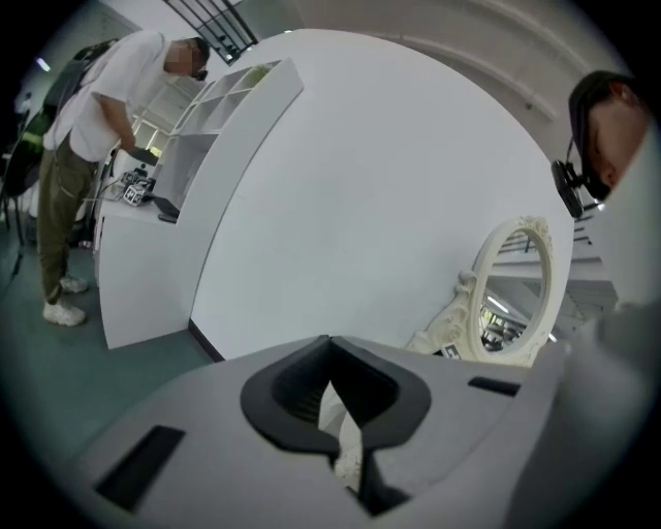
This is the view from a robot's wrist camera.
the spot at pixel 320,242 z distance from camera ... 642 millimeters.
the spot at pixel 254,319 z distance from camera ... 708 millimeters.
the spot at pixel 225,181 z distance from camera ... 684 millimeters.
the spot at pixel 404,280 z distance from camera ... 565 millimeters.
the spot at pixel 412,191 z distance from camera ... 560 millimeters.
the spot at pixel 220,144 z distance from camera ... 541 millimeters.
